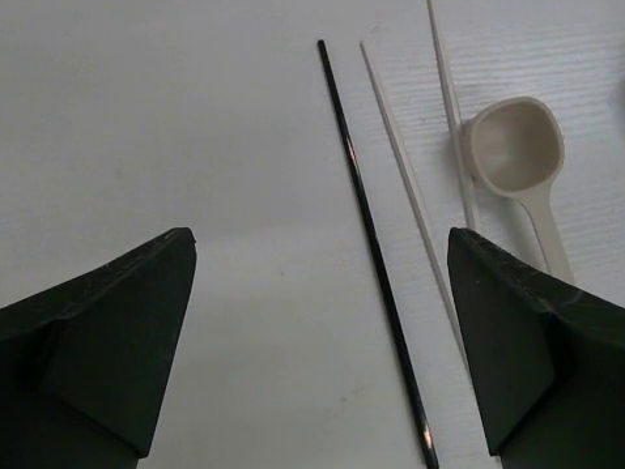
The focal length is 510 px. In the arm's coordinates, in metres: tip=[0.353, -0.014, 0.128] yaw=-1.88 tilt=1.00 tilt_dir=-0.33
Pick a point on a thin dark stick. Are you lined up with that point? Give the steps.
Thin dark stick: pixel (416, 404)
Where the gripper would land if lowered vertically: (322, 239)
Gap right in the image: about 0.047 m
Gap up in the image: about -0.084 m
Image right, in the arm's axes = (cos(yaw), sin(yaw)) = (cos(-1.88), sin(-1.88)) = (-0.304, -0.953)
Image up, in the arm's axes = (-sin(yaw), cos(yaw)) = (0.953, -0.304)
Move = gap right * image right + gap up * image up = 0.047 * (-0.304, -0.953) + (-0.084) * (0.953, -0.304) = (-0.094, -0.019) m
New position = tip + move = (0.353, -0.014) + (-0.094, -0.019) = (0.259, -0.033) m
Length of the move = sqrt((-0.094)^2 + (-0.019)^2) = 0.096 m
Lined up (within 0.02 m)? 0.096 >= 0.02, so no
